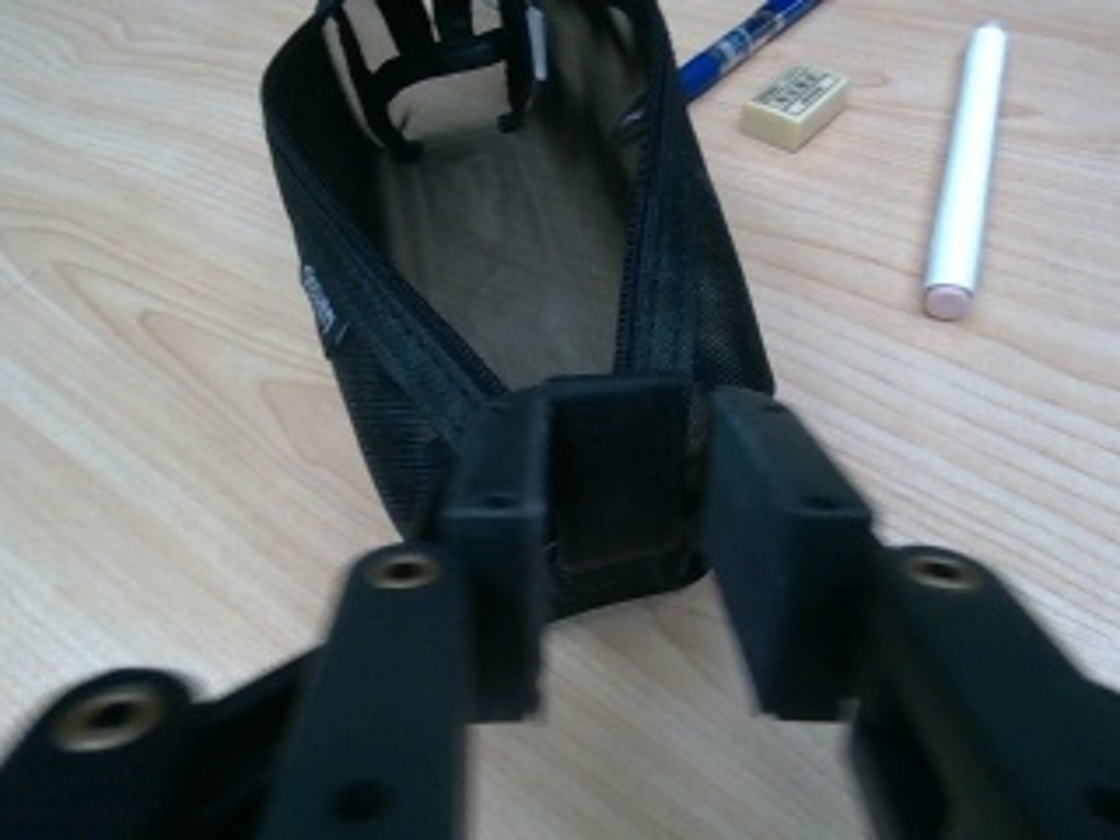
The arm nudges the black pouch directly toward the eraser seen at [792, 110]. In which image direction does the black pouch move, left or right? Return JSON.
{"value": "right"}
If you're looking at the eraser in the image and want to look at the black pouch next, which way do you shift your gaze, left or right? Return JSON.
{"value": "left"}
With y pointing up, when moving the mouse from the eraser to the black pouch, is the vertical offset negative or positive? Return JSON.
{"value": "negative"}
